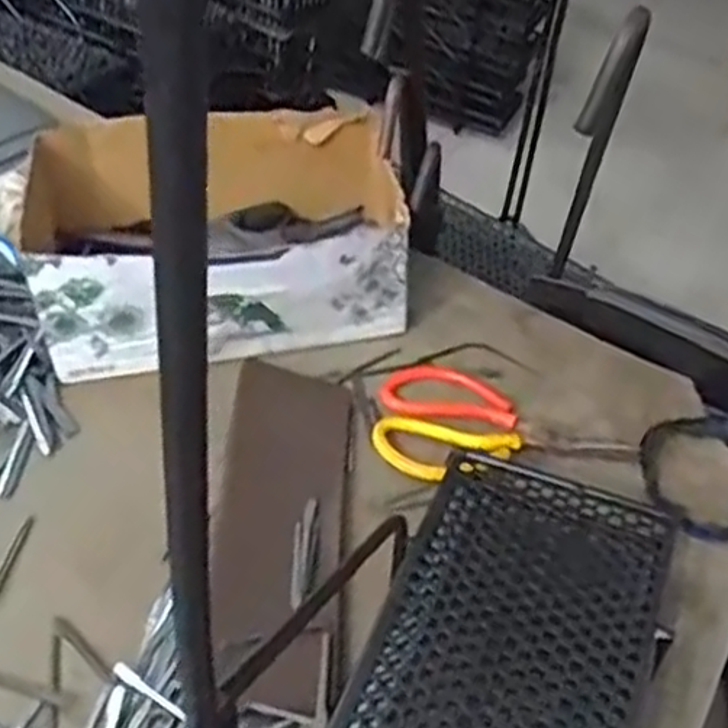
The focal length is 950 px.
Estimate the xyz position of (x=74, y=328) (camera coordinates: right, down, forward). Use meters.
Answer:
(-0.212, -0.026, 0.700)

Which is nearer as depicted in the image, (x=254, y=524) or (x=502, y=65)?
(x=254, y=524)

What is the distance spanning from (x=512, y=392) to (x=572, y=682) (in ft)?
0.955

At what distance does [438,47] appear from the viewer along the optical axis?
7.346 ft

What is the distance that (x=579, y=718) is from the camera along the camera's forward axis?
469mm

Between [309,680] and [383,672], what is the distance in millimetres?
65

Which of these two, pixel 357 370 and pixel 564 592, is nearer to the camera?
pixel 564 592

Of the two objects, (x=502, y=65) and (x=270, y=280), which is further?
(x=502, y=65)

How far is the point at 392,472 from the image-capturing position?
0.670m

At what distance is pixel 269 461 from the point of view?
642 millimetres

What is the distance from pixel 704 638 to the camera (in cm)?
58.6

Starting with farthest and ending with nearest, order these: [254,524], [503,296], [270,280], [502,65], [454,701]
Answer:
[502,65] > [503,296] > [270,280] > [254,524] > [454,701]

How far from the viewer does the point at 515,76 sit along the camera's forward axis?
2.189m

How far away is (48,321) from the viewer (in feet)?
2.269

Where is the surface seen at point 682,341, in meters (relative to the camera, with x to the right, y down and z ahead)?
(0.249, -0.018, 0.735)

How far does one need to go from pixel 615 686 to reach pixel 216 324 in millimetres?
386

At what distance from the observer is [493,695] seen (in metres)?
0.479

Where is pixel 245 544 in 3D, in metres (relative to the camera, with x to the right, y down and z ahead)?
(-0.075, 0.115, 0.604)

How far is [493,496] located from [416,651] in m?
0.124

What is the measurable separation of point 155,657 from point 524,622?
0.708ft

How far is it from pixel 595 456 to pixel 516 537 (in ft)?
0.477

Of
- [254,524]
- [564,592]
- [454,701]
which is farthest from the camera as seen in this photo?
[254,524]

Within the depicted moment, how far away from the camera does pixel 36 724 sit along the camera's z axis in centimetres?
52.8
